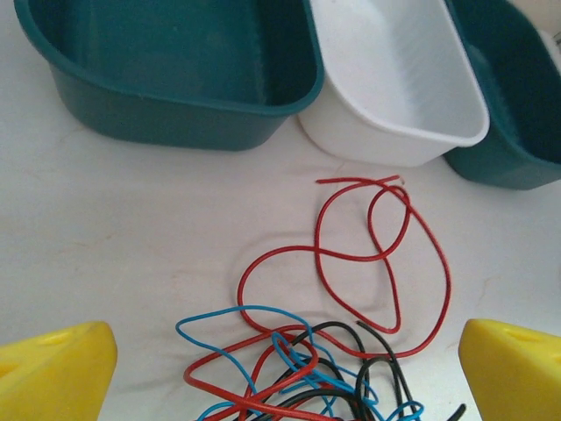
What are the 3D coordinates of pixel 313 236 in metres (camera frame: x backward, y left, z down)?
(-0.249, -0.023, 0.019)

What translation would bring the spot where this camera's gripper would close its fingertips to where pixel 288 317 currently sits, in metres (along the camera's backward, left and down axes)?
(-0.125, -0.003, 0.033)

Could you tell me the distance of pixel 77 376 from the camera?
0.079m

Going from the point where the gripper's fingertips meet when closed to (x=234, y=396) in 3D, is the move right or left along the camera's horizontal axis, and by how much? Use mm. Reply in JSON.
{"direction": "left", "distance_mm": 24}

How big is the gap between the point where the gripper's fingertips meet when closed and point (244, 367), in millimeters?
119

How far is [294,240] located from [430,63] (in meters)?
0.239

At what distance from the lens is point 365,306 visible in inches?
9.61

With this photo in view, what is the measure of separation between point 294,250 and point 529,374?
174 millimetres

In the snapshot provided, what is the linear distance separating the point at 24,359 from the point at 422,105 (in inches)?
14.27

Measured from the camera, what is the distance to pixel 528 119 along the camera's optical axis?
1.350 ft

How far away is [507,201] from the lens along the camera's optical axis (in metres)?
0.367

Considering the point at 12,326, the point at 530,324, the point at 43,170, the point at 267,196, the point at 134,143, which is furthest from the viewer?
the point at 530,324

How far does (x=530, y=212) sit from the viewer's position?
37.7 centimetres

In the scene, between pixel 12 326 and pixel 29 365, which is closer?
pixel 29 365

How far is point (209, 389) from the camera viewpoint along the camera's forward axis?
0.174 metres

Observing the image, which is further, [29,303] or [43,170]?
[43,170]

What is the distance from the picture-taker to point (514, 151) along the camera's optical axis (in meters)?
0.290

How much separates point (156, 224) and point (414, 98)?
28.5 cm

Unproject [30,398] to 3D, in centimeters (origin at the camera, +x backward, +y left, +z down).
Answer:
(-6.5, 4.8, 3.6)

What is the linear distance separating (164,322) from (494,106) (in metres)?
0.456

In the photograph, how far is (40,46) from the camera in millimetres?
151

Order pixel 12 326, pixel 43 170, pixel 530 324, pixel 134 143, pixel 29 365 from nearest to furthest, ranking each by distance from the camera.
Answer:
pixel 29 365
pixel 12 326
pixel 43 170
pixel 134 143
pixel 530 324

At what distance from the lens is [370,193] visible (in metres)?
0.289

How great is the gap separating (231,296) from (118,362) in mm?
68

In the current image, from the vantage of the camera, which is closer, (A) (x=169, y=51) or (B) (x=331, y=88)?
(B) (x=331, y=88)

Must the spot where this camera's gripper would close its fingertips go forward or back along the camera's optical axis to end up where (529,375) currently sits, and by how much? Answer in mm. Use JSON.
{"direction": "back", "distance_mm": 25}

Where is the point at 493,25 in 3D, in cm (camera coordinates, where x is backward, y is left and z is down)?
(-43.5, -27.1, -23.5)
